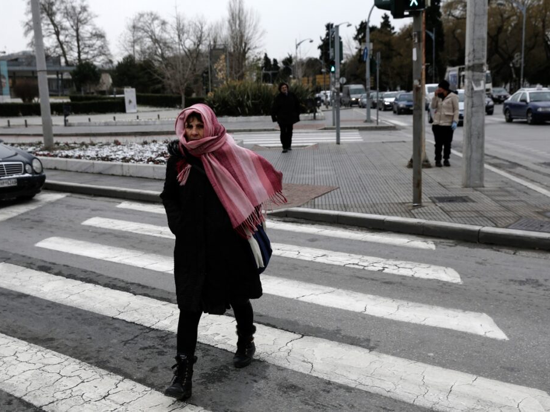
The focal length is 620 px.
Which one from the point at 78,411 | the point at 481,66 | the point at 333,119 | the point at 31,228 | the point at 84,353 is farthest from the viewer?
the point at 333,119

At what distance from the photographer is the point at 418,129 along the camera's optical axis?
8.88 m

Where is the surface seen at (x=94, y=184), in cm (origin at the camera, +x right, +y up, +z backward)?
(-361, 42, -1228)

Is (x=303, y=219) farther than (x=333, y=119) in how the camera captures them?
No

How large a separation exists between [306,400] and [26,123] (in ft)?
130

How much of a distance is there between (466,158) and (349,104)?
52.0m

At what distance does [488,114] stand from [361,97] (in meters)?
23.2

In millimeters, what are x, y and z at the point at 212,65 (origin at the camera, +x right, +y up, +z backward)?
(-6806, 15241, -66757)

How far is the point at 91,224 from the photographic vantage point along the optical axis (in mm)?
9121

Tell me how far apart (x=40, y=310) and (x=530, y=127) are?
976 inches

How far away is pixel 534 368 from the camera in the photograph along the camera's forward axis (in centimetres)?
413

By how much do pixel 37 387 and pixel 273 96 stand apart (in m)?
32.1

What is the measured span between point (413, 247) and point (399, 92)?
41629mm

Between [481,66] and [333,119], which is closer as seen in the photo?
[481,66]

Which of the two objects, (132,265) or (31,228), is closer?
(132,265)

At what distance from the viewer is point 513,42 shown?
71726 mm

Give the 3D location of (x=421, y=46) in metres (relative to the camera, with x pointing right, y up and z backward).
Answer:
(2.29, 2.50, -9.71)

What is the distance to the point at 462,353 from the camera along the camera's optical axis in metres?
4.40

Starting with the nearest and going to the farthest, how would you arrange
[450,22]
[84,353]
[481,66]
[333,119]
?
[84,353] < [481,66] < [333,119] < [450,22]

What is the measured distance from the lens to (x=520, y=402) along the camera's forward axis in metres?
3.67

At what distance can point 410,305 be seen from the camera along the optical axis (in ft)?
17.7

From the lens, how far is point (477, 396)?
3749 millimetres

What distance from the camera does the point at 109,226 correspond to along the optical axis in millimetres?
8979
